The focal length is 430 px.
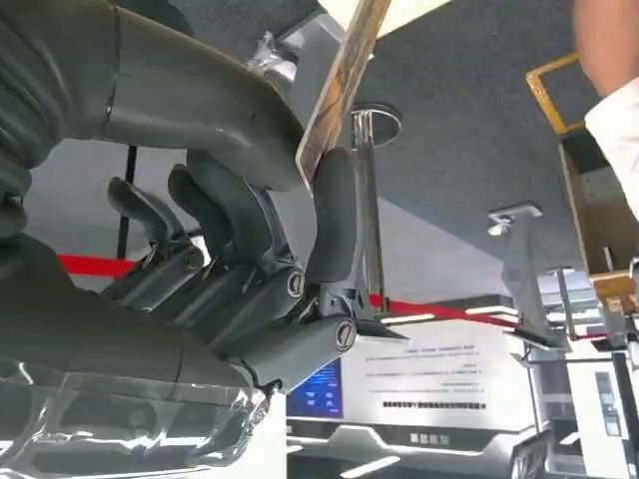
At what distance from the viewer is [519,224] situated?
2.932 meters

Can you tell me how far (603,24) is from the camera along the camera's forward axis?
1.543ft

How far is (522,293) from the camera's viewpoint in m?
2.780

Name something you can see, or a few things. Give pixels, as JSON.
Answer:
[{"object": "card", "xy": [341, 85]}]

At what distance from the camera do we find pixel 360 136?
193.8cm

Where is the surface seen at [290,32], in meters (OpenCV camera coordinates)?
(-0.095, -0.663, 1.382)

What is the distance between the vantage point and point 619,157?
565 mm

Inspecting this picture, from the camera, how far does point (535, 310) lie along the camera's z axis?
2.728 m

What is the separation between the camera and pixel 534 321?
270.9cm

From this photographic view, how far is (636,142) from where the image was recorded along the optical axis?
535mm

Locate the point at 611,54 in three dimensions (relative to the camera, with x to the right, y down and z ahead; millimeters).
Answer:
(336, -213, 493)
